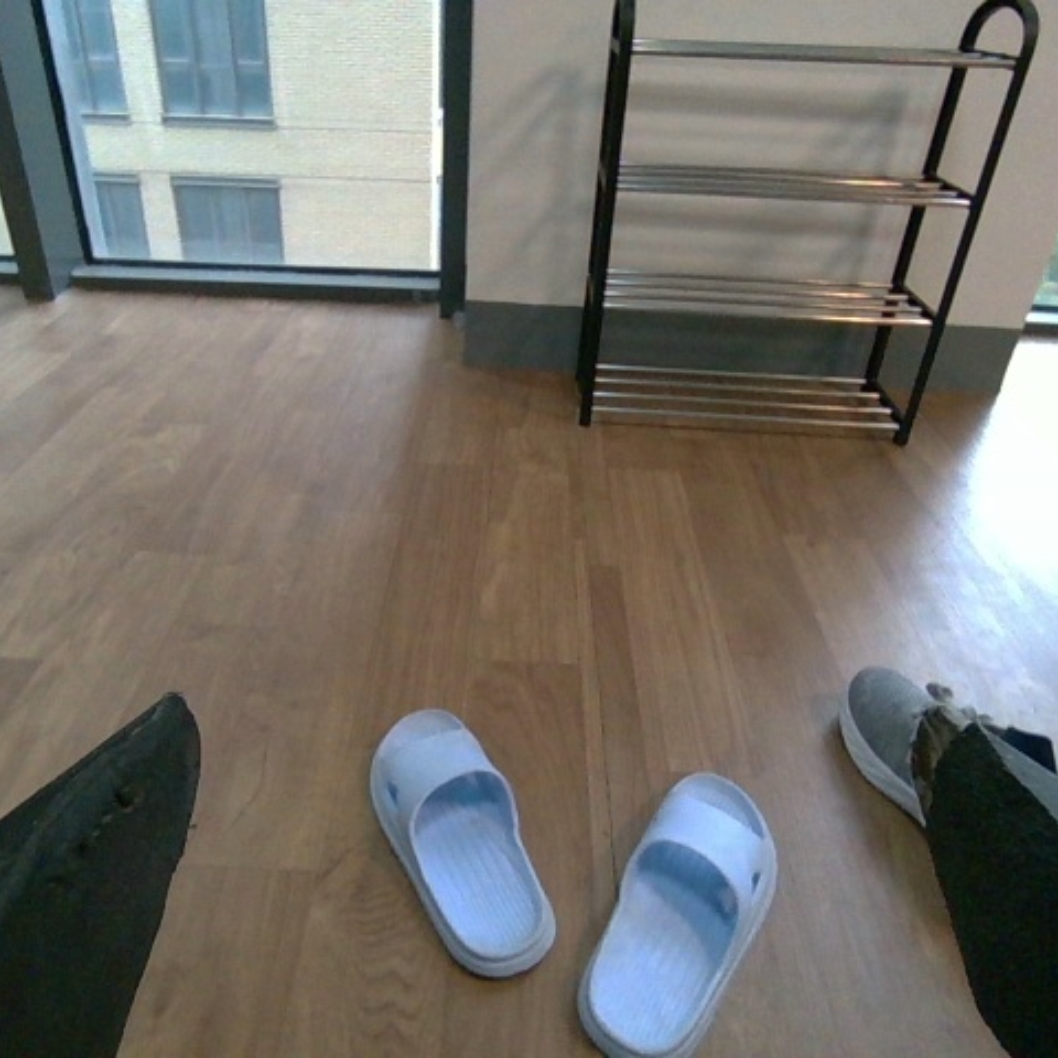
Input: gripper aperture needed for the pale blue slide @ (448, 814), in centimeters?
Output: 9.1 cm
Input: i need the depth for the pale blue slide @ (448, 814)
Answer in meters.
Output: 0.663 m
